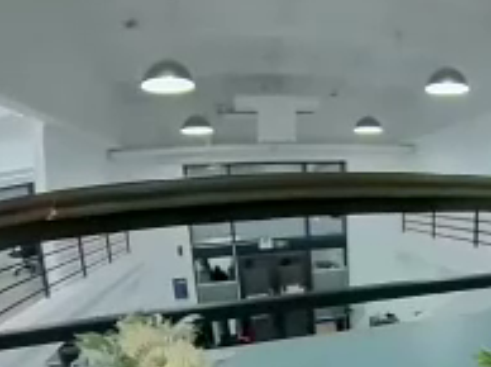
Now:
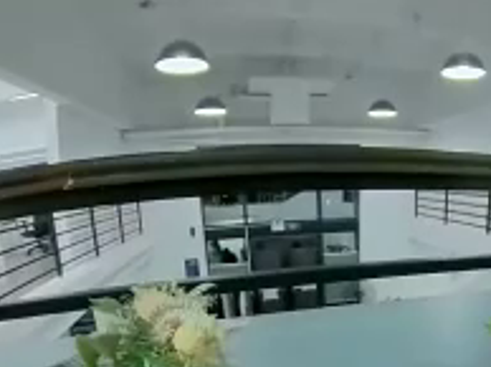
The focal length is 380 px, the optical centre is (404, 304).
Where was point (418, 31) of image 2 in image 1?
[401, 48]
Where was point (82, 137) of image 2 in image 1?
[68, 157]
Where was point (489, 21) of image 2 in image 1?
[472, 37]
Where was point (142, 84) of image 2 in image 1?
[128, 103]
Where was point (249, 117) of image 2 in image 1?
[236, 135]
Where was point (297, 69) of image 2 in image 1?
[282, 87]
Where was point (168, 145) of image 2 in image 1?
[153, 167]
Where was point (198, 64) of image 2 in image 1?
[184, 83]
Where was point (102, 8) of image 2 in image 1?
[88, 28]
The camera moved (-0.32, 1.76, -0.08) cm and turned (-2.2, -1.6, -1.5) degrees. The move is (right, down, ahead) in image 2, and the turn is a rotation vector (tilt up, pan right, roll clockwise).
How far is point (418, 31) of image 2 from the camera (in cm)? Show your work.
In image 1: (401, 48)
Lens distortion: too large to triangulate
Depth ~ 446.2 cm
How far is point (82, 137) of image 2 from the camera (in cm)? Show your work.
In image 1: (68, 157)
Lens distortion: too large to triangulate
Depth ~ 396.8 cm
